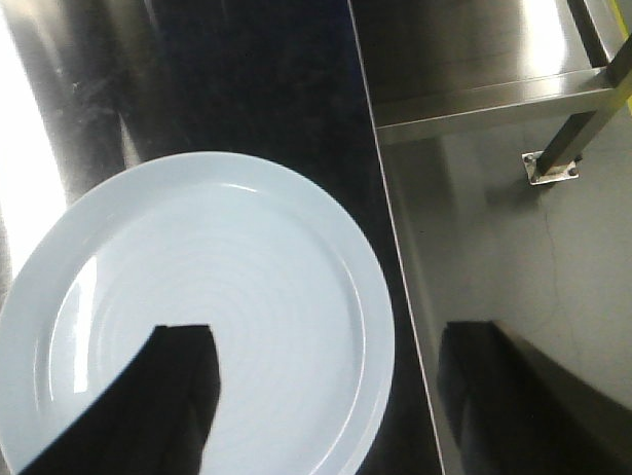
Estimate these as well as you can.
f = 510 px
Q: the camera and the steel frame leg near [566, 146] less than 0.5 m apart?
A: nope
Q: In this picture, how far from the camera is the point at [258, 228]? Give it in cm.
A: about 26.1 cm
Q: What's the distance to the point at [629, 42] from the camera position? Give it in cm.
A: about 69.4 cm
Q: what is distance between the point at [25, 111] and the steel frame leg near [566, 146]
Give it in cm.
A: about 89.9 cm
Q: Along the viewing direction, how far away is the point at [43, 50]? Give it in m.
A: about 0.327 m
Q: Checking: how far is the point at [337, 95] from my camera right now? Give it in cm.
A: about 29.0 cm
